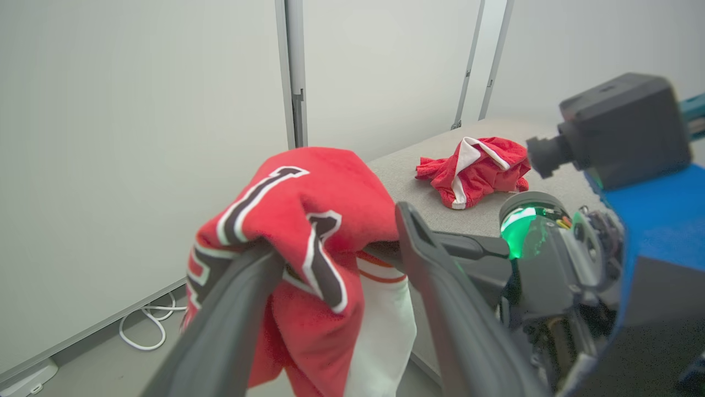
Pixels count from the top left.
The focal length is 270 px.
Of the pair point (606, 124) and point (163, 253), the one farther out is point (163, 253).
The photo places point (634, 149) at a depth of 82 millimeters.
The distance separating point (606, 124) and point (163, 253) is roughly 807 millimeters.
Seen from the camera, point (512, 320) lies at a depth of 114 millimeters.
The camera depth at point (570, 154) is 95 millimeters.
